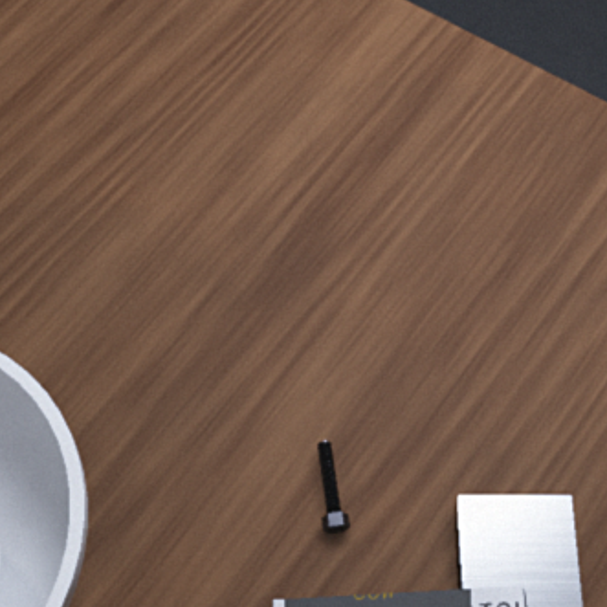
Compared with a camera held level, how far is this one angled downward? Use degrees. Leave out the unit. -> 60
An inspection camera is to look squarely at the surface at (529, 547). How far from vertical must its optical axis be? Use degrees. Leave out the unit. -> 0
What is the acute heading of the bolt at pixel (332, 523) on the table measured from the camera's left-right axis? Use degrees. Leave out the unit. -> 83
